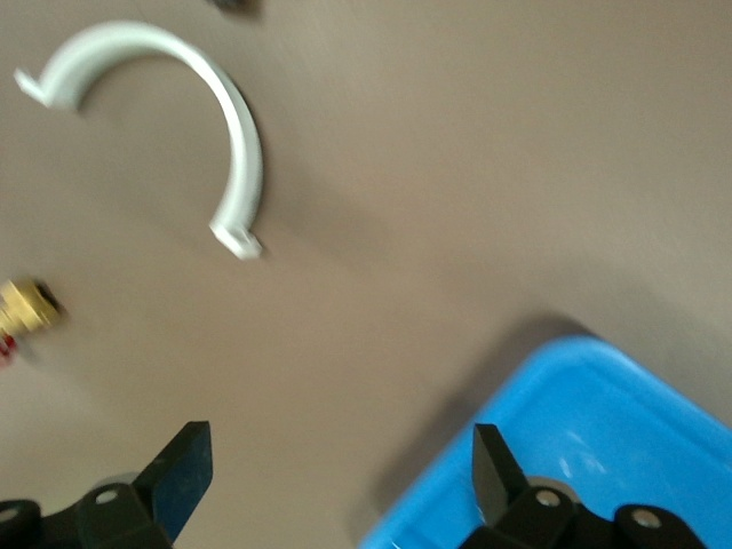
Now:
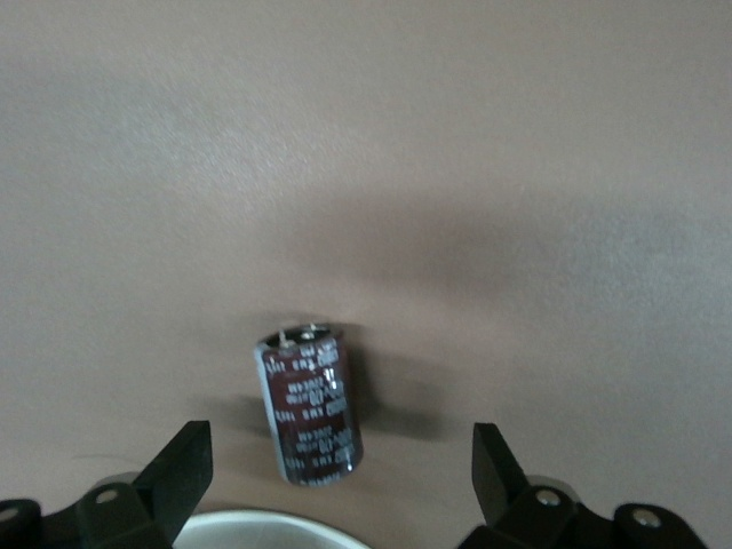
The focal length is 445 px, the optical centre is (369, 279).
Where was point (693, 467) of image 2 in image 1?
[420, 85]
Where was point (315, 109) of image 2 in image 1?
out of view
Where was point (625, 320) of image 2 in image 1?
out of view
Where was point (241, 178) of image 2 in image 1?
out of view
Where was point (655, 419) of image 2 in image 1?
[407, 46]
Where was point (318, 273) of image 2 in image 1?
out of view
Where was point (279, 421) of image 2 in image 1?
out of view
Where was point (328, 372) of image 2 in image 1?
out of view
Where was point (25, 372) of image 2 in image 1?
out of view
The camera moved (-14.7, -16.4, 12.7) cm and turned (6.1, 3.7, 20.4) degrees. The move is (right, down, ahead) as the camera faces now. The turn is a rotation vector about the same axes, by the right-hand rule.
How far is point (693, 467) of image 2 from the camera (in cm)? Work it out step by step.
In image 1: (420, 85)
Lens distortion: small
Corrected for the turn = (420, 85) rotated by (-6.1, -3.7, -20.4) degrees = (330, 138)
Disparity in x = 330 - 693 = -363 px
Pixels from centre = 330 - 369 = -39 px
Depth = (focal length × move right - pixels from centre × move ahead) / disparity = (445 × (-14.7) - (-39) × 12.7) / (-363) = (-6541.5 - (-495.3)) / (-363) = -6046.2 / (-363) = 16.7 cm
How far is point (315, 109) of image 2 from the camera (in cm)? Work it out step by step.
In image 1: out of view, so can't triangulate
Estimated depth ≈ 14.8 cm
